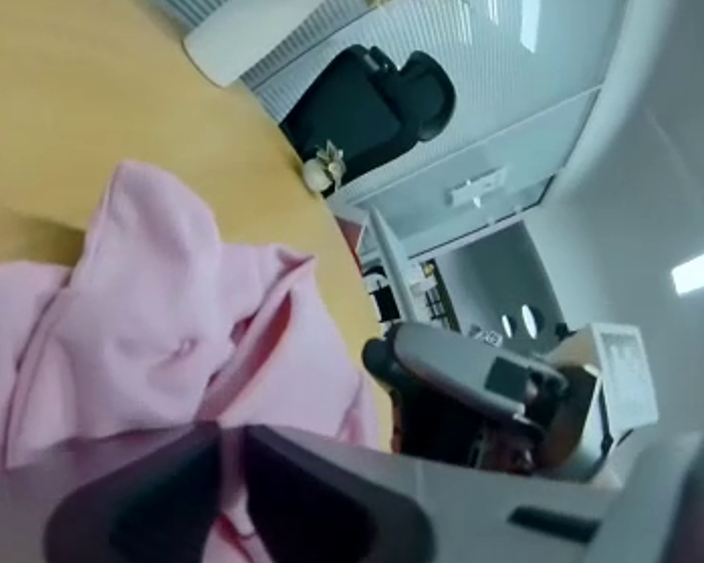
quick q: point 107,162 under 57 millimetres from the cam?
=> No.
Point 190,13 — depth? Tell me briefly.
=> Approximately 578 millimetres.
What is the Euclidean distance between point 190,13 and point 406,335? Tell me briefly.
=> They're about 956 millimetres apart.
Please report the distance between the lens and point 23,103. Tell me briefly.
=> It's roughly 83 millimetres from the lens.
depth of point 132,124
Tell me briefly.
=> Depth: 166 millimetres.
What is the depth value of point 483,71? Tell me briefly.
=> Approximately 1251 millimetres.
